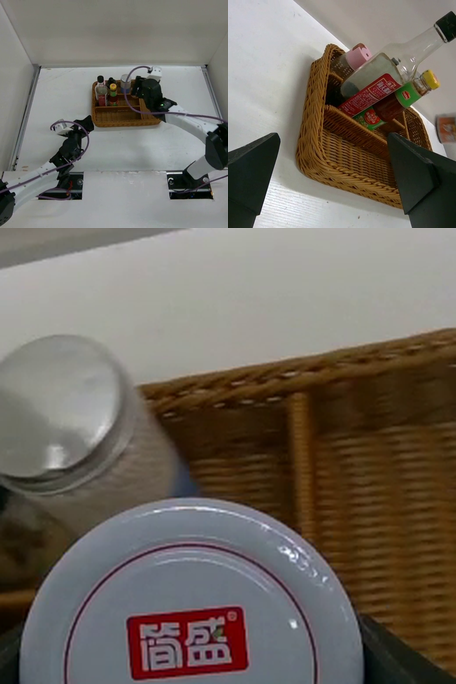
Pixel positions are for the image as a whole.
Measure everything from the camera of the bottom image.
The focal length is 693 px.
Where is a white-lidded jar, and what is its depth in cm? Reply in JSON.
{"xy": [192, 670], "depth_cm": 12.2}
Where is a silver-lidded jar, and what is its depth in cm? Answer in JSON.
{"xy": [51, 416], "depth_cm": 23.6}
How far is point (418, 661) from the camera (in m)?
0.11
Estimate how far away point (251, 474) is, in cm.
37.5
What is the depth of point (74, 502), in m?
0.25
